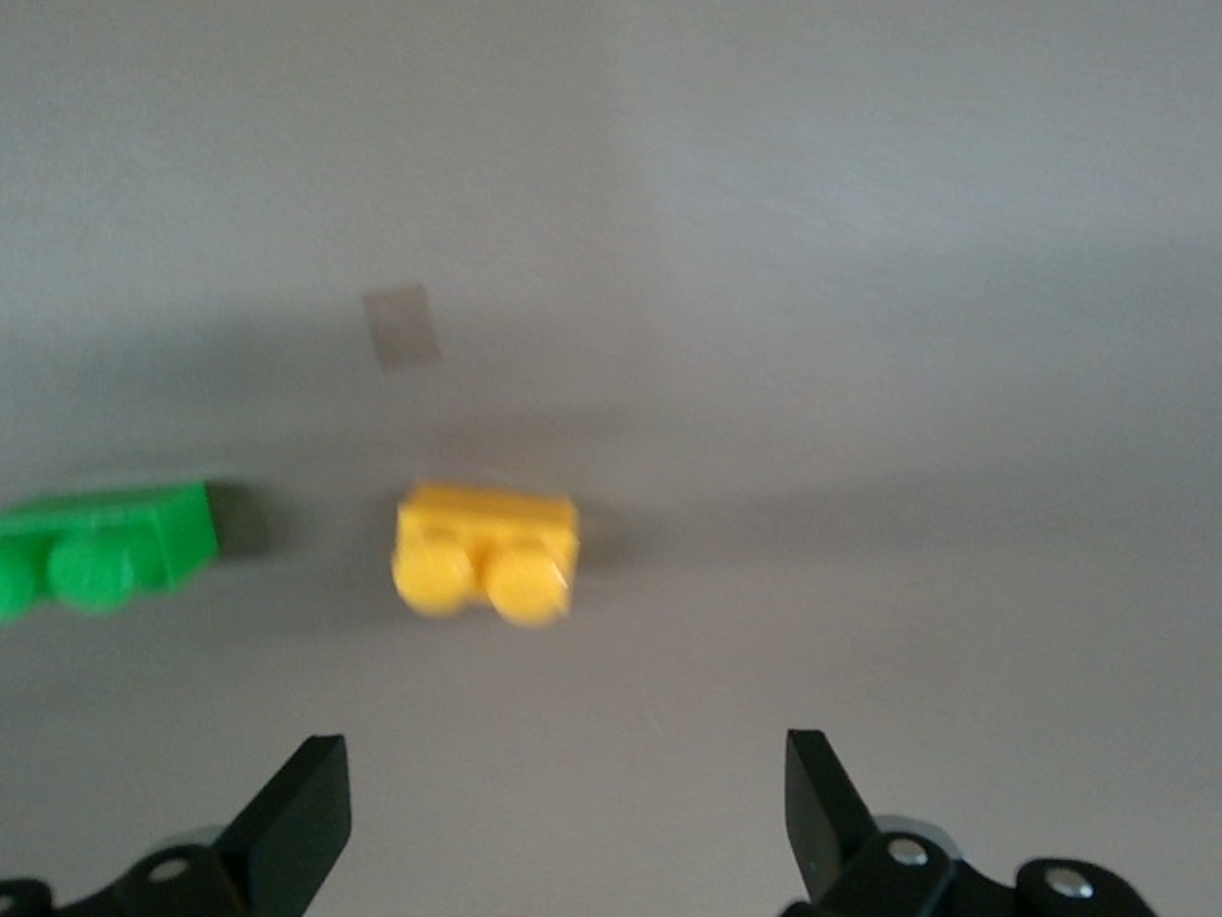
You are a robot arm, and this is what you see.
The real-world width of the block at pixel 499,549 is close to 0.065 meters.
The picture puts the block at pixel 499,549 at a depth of 0.268 meters.
